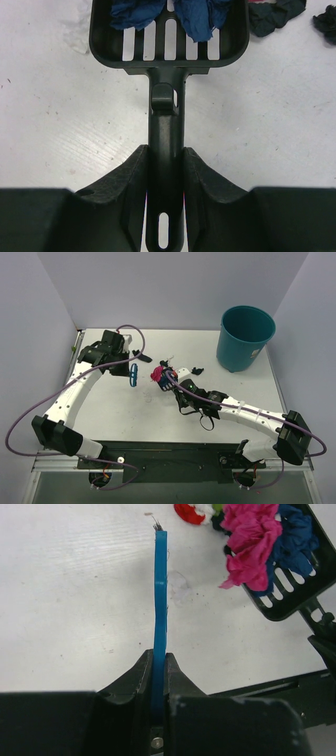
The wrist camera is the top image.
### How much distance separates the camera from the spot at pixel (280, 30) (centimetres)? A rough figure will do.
27cm.

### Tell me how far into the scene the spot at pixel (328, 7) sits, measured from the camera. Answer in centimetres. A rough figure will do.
24cm.

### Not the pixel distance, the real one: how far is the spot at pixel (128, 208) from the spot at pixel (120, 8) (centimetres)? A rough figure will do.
14cm.

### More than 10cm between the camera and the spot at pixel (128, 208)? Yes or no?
No.

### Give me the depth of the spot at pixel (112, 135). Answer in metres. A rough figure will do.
0.27m.

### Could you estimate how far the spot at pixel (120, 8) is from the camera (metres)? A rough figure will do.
0.15m.

